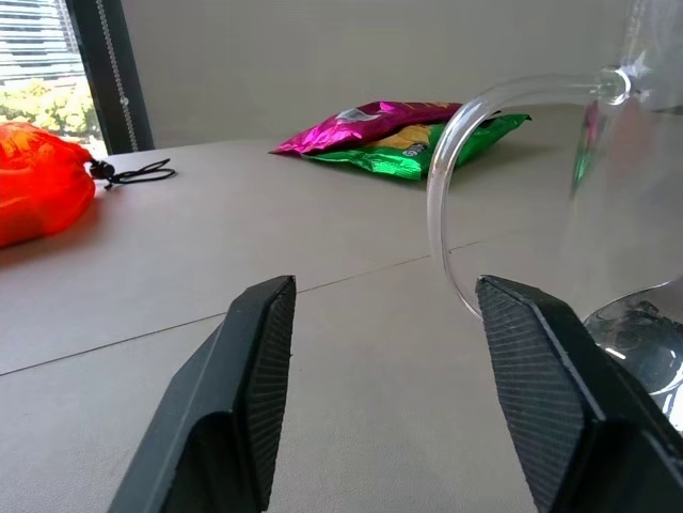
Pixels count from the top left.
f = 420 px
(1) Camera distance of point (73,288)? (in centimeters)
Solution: approx. 21.4 centimeters
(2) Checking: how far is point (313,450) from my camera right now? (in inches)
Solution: approx. 4.8 inches
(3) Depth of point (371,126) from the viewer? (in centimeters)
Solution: approx. 38.3 centimeters
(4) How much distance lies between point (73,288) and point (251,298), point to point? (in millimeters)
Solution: approx. 178 millimeters
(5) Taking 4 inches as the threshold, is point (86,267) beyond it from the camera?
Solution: yes
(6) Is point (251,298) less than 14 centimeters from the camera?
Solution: yes
